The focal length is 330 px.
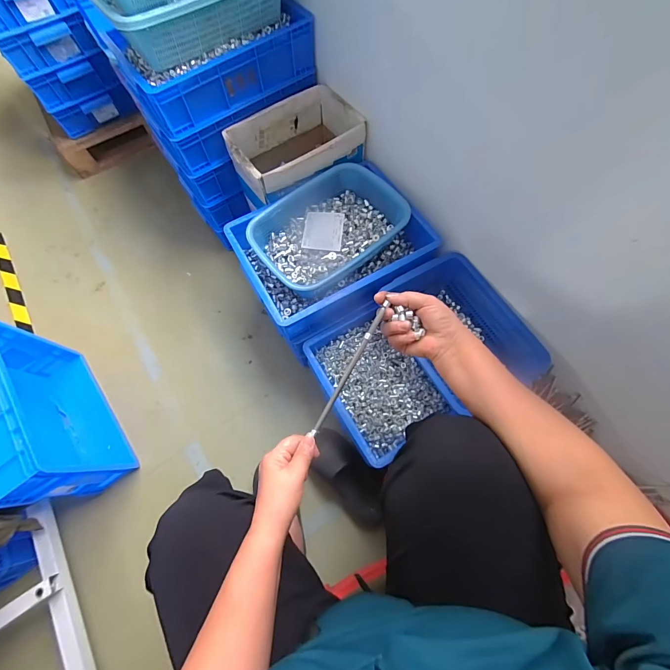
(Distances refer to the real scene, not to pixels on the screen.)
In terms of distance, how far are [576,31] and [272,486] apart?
0.67 metres

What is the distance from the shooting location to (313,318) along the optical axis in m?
0.73

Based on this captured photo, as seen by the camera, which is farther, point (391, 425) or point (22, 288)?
point (22, 288)

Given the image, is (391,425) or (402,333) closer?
(402,333)

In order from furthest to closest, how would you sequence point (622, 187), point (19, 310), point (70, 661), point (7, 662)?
point (19, 310), point (7, 662), point (70, 661), point (622, 187)

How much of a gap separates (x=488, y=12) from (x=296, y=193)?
1.520 ft

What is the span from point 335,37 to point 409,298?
69.1cm

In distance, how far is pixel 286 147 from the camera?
90.3cm

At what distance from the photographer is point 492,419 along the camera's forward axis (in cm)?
39.5

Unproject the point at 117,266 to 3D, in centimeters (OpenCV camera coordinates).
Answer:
(-75.1, -23.6, 108.9)

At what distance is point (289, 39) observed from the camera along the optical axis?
0.72 metres

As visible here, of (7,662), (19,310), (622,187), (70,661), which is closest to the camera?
(622,187)

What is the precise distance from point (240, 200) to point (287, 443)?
2.551 ft

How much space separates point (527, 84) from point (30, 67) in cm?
138.7

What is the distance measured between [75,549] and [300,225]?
0.92 m

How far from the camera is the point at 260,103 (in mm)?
786

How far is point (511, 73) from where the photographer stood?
49.0cm

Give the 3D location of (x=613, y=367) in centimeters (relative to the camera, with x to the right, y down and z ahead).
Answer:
(49.0, 5.5, 61.1)

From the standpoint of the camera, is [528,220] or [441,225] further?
[441,225]

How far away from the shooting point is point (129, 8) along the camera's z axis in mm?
545

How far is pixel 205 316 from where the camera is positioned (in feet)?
3.26

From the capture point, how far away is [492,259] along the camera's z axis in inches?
28.03

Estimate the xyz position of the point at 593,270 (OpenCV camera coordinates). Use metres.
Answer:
(0.410, -0.105, 0.544)
